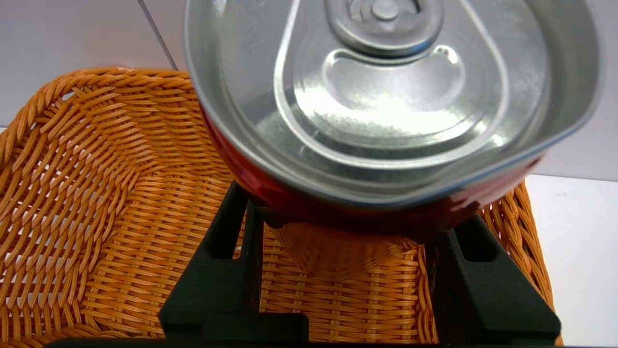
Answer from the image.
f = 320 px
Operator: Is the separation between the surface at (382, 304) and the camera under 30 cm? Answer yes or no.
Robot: yes
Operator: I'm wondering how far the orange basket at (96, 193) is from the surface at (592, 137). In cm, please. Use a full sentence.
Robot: The surface at (592, 137) and the orange basket at (96, 193) are 35.1 cm apart.
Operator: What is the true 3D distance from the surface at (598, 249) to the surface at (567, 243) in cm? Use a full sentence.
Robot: The direct distance between the surface at (598, 249) and the surface at (567, 243) works out to 2.1 cm.
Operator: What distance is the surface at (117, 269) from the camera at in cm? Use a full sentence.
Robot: The distance between the camera and the surface at (117, 269) comes out to 21.6 cm.
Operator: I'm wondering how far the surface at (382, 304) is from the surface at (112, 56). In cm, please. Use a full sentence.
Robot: A straight line from the surface at (112, 56) to the surface at (382, 304) would be 24.5 cm long.
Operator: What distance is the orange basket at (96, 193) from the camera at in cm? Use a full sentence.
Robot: The depth of the orange basket at (96, 193) is 22.2 cm.
